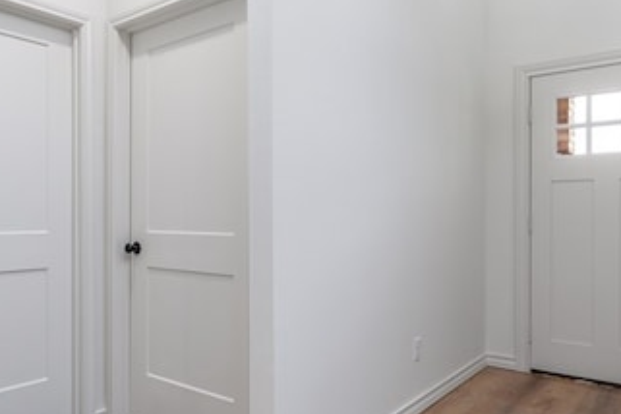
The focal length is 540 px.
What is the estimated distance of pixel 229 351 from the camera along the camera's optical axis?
2251 millimetres

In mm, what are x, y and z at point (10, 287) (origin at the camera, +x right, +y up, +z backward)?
(-1333, -357, -2339)

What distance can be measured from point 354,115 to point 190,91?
2.43 ft

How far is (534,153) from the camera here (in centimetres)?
355

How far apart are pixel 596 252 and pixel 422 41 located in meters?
1.67

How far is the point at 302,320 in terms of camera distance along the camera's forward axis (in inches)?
79.3

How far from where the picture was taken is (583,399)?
3012mm

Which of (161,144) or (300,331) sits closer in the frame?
(300,331)

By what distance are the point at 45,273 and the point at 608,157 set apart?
10.4 feet

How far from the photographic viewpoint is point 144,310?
259cm

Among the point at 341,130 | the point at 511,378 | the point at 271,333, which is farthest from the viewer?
the point at 511,378

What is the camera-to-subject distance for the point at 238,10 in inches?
88.1

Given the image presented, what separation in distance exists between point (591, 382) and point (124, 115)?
308 cm

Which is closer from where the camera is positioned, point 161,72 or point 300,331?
point 300,331

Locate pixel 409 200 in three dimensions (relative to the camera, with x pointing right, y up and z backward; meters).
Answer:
(0.49, 0.03, -2.75)

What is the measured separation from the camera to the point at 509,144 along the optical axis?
3.62 meters

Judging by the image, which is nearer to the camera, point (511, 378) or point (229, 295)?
point (229, 295)

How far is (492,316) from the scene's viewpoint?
12.1ft

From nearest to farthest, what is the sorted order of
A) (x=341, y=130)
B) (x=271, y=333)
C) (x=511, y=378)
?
1. (x=271, y=333)
2. (x=341, y=130)
3. (x=511, y=378)

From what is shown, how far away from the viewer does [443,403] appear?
2950mm

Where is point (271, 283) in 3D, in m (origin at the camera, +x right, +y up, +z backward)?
(-0.14, -0.27, -1.88)

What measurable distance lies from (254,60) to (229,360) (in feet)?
3.99

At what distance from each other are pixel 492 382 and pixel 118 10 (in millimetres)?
2948
